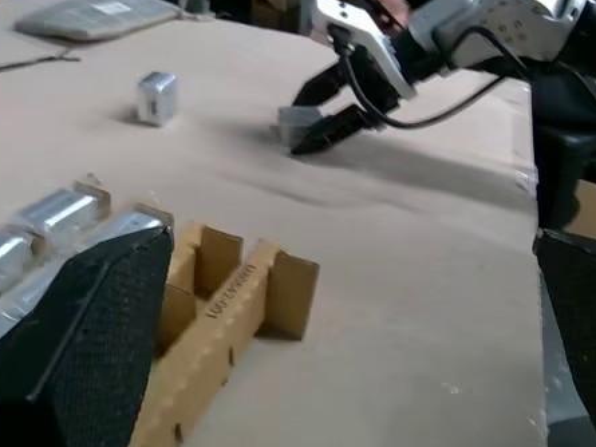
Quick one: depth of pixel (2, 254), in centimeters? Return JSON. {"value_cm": 25.2}
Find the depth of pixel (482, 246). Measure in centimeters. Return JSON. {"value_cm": 38.4}
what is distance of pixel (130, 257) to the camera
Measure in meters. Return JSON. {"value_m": 0.083}
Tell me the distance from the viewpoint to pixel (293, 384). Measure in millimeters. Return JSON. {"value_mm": 267}
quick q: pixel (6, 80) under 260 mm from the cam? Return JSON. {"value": false}
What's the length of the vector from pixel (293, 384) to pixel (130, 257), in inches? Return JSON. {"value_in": 7.9}
